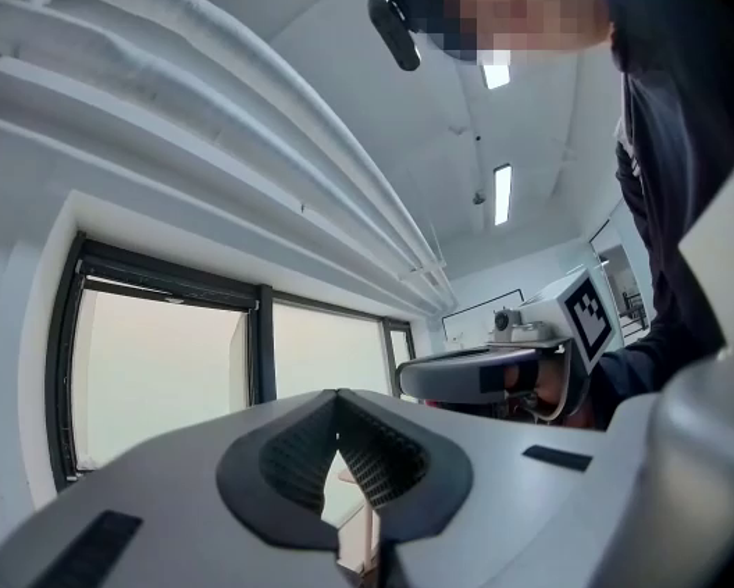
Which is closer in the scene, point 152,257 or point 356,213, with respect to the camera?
point 152,257

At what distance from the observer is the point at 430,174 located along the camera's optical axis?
2212 millimetres

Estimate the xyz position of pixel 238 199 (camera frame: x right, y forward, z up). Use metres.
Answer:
(-0.541, 0.749, 0.412)

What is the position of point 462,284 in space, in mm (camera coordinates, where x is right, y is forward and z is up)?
(1628, 3499, 163)

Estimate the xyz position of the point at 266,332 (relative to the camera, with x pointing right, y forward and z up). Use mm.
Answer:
(-519, 999, -206)

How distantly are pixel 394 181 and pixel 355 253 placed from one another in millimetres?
1355

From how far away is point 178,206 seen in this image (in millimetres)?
522

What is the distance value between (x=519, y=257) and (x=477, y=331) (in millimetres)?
1734

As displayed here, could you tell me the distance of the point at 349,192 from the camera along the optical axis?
2.996ft

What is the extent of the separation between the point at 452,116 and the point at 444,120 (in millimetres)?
92

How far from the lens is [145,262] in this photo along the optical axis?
0.558 m

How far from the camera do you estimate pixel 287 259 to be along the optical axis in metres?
0.956

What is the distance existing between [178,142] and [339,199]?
26.28 inches

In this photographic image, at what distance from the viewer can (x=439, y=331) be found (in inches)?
120.66

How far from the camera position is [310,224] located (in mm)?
1033

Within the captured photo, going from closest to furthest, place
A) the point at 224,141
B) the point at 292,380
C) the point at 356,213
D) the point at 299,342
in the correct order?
the point at 224,141 → the point at 356,213 → the point at 292,380 → the point at 299,342

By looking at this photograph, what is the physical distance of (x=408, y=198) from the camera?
251.3 cm

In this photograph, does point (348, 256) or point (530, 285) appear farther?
point (530, 285)

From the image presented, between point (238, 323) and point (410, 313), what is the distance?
200.0 centimetres

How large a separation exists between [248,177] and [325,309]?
105.3 centimetres

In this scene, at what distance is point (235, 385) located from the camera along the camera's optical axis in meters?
0.858

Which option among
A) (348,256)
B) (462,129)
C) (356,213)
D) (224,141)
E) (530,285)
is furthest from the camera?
(530,285)

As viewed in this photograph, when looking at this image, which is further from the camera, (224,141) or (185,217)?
(185,217)
